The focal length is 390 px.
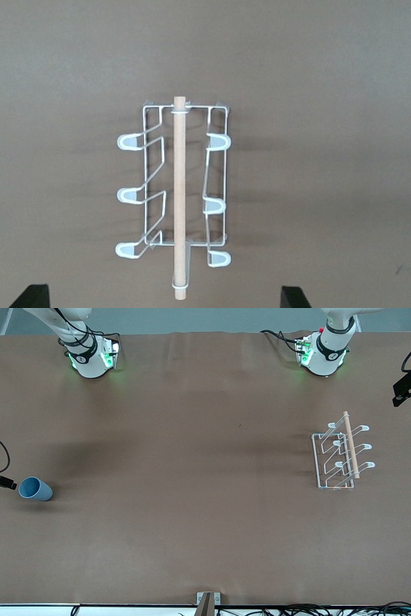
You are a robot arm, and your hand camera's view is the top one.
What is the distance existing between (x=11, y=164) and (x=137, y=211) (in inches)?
8.75

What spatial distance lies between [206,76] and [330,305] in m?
0.438

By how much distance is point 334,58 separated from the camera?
60.9cm

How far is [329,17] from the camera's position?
60.0 centimetres

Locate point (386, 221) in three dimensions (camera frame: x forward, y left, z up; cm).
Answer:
(64.5, -29.5, -11.1)

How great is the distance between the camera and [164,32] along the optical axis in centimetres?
60.3

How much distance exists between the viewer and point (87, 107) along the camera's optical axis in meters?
0.619

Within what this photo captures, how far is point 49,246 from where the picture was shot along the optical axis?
65.0cm

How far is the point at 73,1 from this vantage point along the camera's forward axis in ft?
1.956

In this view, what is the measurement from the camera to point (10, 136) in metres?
0.624

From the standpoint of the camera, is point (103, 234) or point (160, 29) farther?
point (103, 234)

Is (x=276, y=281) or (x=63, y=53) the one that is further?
(x=276, y=281)

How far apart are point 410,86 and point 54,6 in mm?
564

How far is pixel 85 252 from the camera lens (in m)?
0.652

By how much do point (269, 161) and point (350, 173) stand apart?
0.131 meters

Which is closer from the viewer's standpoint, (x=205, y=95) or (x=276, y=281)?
(x=205, y=95)

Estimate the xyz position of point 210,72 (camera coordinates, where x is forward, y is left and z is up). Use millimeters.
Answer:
(611, -7, 128)

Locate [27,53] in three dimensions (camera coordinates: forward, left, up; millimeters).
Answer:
(606, 281, 158)

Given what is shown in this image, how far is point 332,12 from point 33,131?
504mm

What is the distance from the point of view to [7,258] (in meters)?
0.653

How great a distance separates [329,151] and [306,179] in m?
0.057
